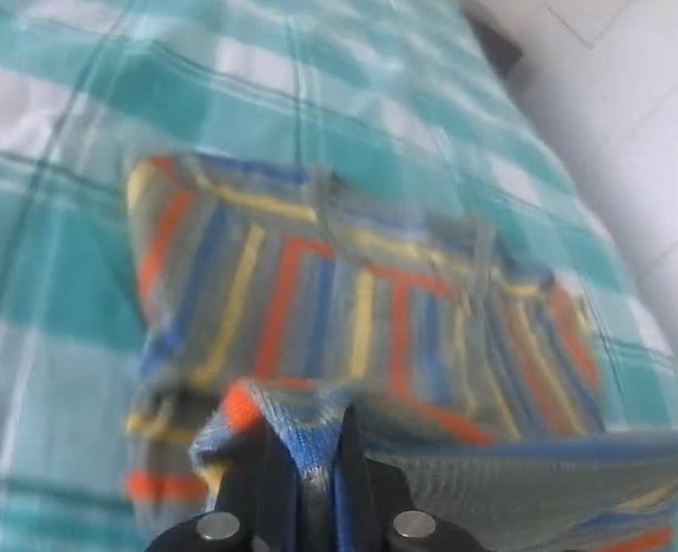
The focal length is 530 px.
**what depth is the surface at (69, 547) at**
Somewhere near 16.4cm.

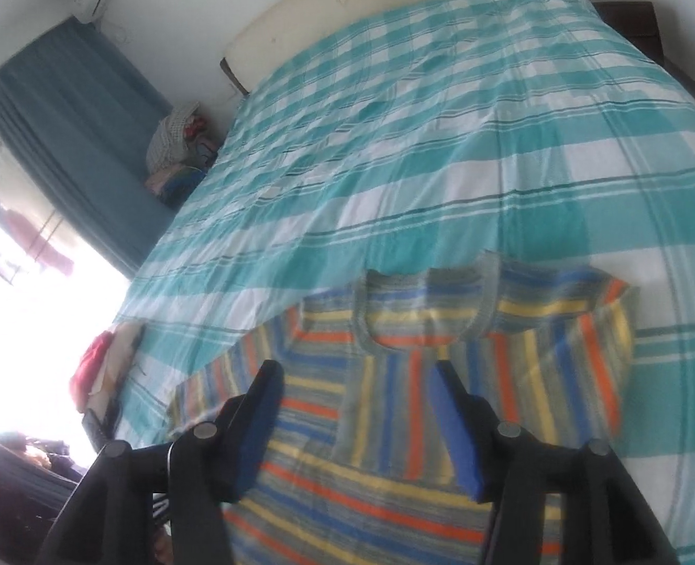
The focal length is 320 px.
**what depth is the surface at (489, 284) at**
Somewhere near 27.0cm.

